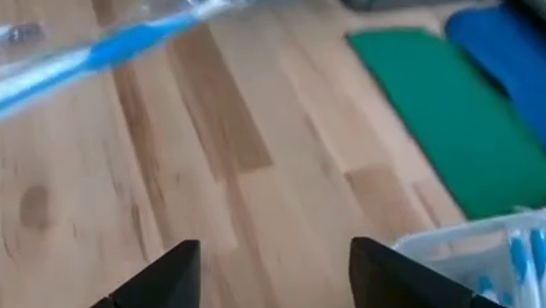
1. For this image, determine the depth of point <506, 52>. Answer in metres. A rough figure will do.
I'd estimate 0.44 metres.
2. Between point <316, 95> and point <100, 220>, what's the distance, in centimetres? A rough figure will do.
That's roughly 19 centimetres.
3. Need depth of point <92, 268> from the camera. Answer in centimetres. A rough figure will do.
About 24 centimetres.
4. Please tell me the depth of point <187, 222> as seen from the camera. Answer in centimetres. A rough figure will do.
It's about 27 centimetres away.
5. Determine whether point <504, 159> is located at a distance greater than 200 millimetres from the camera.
Yes
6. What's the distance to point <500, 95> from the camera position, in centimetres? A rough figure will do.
40 centimetres from the camera.
